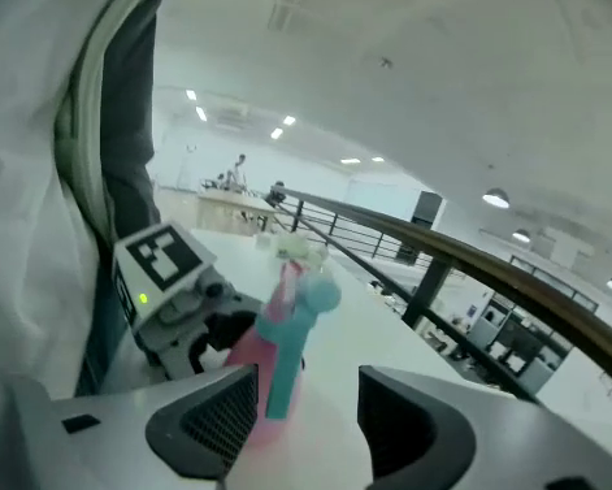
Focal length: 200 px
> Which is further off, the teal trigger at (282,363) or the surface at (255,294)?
the surface at (255,294)
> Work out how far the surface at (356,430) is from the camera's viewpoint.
approximately 16.5 centimeters
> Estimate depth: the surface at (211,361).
approximately 20.2 centimeters
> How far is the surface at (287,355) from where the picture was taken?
approximately 9.5 centimeters
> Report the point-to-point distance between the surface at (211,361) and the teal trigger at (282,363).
approximately 17.1 centimeters
